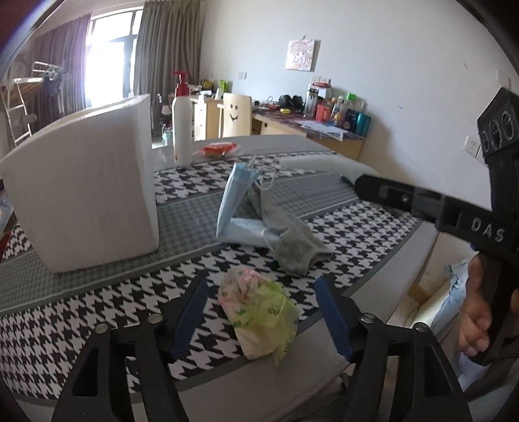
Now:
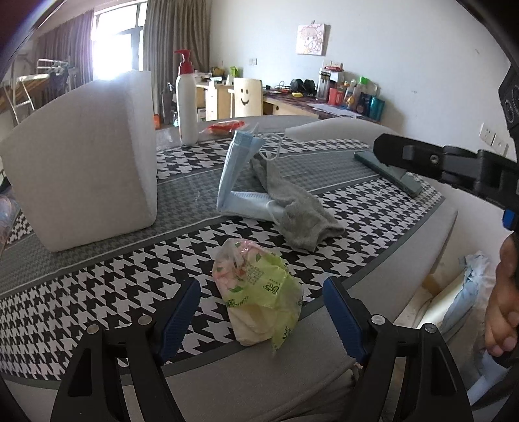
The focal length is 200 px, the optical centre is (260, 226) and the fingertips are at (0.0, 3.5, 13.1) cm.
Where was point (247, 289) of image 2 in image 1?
[251, 311]
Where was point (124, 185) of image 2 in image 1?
[129, 213]
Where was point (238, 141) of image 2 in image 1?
[237, 175]
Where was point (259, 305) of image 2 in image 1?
[262, 325]
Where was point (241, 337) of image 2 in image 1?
[248, 352]
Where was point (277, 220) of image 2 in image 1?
[272, 247]
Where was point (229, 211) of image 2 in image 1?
[229, 239]
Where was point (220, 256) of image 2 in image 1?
[225, 283]
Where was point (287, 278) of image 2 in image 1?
[286, 302]
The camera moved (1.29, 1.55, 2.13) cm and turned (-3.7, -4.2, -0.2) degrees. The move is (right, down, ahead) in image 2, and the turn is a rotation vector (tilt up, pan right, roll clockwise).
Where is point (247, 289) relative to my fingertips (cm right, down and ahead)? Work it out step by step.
In image 1: (251, 311)
Lens distortion: small
With the camera's turn undone = (251, 311) rotated by (3.7, 4.2, 0.2) degrees = (265, 296)
Shift in x = 265 - 247 = 18 px
Pixels from centre = 265 - 260 = 5 px
Depth = (focal length * move right - pixels from centre * move ahead) / shift = (200 * 1.29 - 5 * 2.13) / 18 = (258 - 10.65) / 18 = 247.35 / 18 = 13.7 cm
Right of the camera ~ -1.0 cm
Down from the camera ~ 4.5 cm
From the fingertips = (right, down, depth) - fingertips = (-1.0, 4.5, 13.7) - (0.0, 3.5, 13.1) = (-1.0, 1.0, 0.6) cm
If I closed now, would that point be between the fingertips? maybe
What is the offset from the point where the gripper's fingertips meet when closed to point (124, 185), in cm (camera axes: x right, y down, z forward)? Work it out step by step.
In image 1: (129, 213)
Lens distortion: too large to triangulate
Depth ~ 15.1 cm
Right of the camera ~ -12.6 cm
Down from the camera ~ -3.7 cm
From the fingertips = (right, down, depth) - fingertips = (-12.6, -3.7, 15.1) - (0.0, 3.5, 13.1) = (-12.6, -7.2, 2.0) cm
If I closed now, would that point be between the fingertips? no
